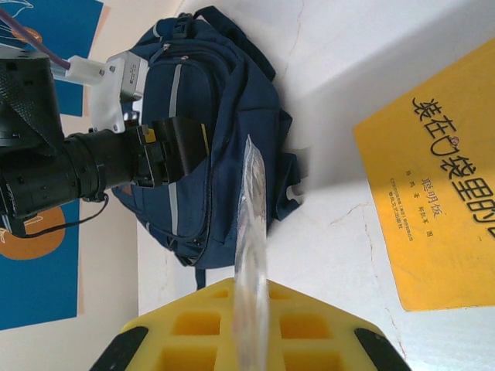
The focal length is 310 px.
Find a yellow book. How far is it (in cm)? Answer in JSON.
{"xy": [427, 146], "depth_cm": 19.9}
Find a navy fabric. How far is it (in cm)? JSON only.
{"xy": [226, 92], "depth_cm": 31.6}
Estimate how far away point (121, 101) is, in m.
0.30
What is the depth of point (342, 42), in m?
0.28
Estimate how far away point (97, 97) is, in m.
0.31
